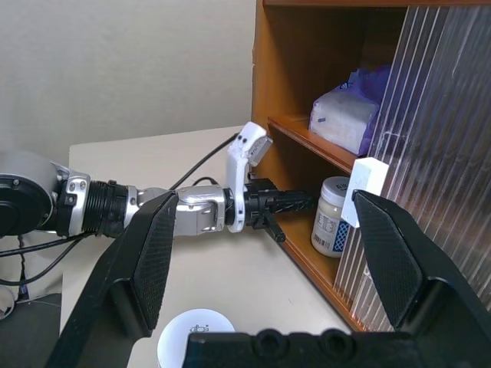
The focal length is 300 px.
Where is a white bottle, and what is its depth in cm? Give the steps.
Position in the image: (330, 233)
Opposite edges: (325, 254), (341, 176)
Span in pixels = sqrt((341 - 325)^2 + (254 - 176)^2) = 80 px
Actual span ≈ 9.5 cm
Distance = focal length * actual span / span in pixels = 300 * 9.5 / 80 = 35.6 cm
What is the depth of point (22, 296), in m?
1.093
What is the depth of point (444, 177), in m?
0.194
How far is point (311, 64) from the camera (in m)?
0.380
